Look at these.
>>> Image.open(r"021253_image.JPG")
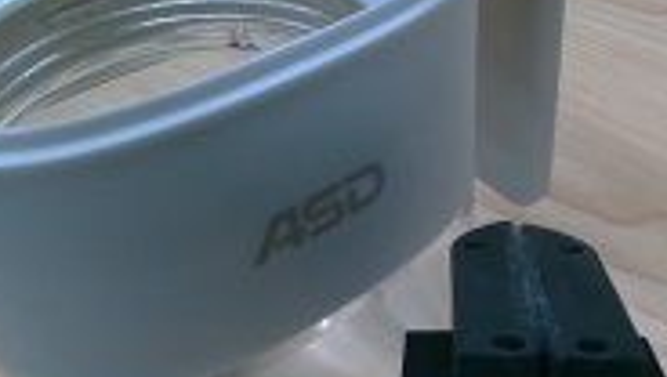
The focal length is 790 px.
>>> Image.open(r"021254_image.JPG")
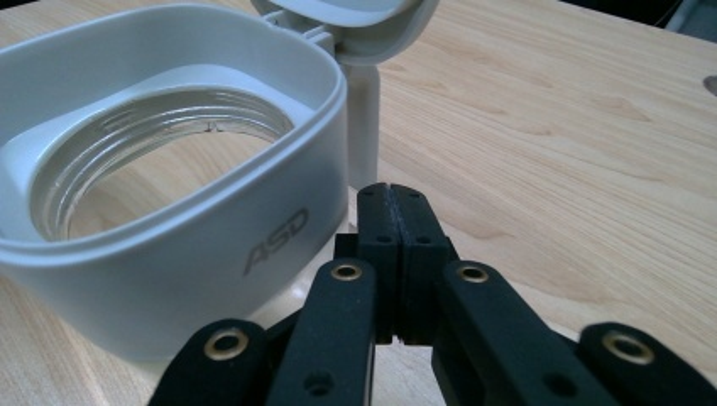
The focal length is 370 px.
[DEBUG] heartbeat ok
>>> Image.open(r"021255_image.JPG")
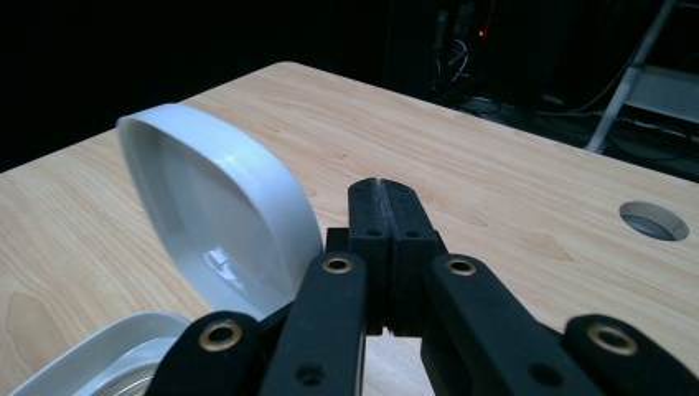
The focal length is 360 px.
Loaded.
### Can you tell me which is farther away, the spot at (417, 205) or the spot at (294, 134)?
Of the pair the spot at (417, 205) and the spot at (294, 134), the one farther out is the spot at (294, 134).

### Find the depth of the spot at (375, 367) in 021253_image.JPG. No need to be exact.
From the lens, the spot at (375, 367) in 021253_image.JPG is about 18 cm away.

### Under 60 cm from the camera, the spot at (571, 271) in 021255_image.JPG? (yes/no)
Yes.

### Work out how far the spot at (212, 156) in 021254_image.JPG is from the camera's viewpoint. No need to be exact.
The spot at (212, 156) in 021254_image.JPG appears at a camera distance of 22 cm.

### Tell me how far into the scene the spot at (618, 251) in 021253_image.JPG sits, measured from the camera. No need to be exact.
The spot at (618, 251) in 021253_image.JPG is at a depth of 20 cm.

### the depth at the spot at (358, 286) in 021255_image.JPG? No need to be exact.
The estimated depth of the spot at (358, 286) in 021255_image.JPG from the camera is 7 cm.

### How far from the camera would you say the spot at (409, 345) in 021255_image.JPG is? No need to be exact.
The camera sees the spot at (409, 345) in 021255_image.JPG at a depth of 23 cm.

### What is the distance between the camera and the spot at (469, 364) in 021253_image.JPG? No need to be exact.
The distance from the camera to the spot at (469, 364) in 021253_image.JPG is 8 cm.

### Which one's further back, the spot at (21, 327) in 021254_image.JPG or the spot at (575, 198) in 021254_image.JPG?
When the spot at (21, 327) in 021254_image.JPG and the spot at (575, 198) in 021254_image.JPG are compared by camera distance, the farther is the spot at (575, 198) in 021254_image.JPG.

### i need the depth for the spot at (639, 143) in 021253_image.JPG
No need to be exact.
The spot at (639, 143) in 021253_image.JPG is at a depth of 23 cm.

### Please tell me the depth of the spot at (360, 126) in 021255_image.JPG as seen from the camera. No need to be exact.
The z-distance from the camera to the spot at (360, 126) in 021255_image.JPG is 44 cm.

